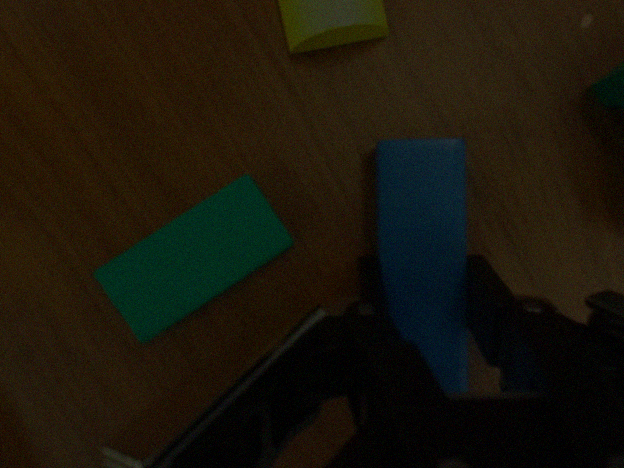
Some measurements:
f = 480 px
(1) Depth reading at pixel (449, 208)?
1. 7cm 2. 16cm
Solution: 2
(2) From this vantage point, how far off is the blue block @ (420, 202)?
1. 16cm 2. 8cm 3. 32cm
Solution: 1
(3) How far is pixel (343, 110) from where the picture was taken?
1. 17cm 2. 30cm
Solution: 1
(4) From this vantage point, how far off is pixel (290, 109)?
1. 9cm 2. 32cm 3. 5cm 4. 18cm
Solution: 4
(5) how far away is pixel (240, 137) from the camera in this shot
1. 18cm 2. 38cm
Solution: 1
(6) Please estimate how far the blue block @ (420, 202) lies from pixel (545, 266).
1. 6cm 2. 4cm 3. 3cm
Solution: 1
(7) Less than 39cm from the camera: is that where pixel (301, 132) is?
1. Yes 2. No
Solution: 1
